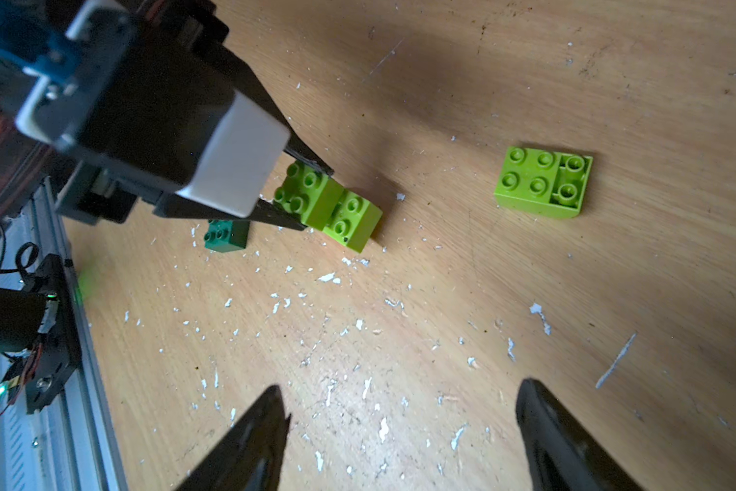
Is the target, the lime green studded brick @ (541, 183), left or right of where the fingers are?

right

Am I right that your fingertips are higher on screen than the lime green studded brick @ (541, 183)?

no

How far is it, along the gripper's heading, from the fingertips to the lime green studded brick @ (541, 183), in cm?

11.7 cm

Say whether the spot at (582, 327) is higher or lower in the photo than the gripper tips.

higher

